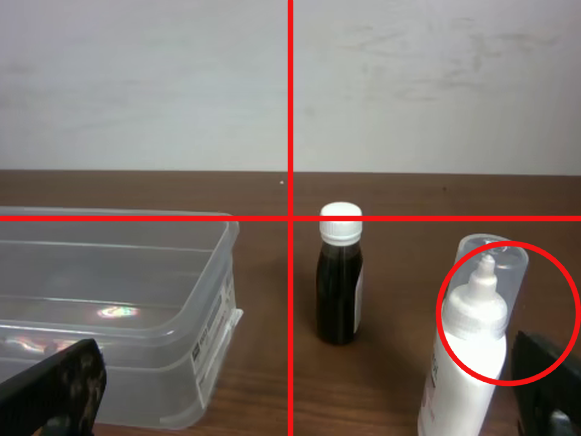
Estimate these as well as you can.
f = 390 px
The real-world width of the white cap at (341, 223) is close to 0.028 m.
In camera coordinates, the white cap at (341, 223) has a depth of 0.270 m.
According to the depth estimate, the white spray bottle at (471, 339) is 0.182 m from the camera.
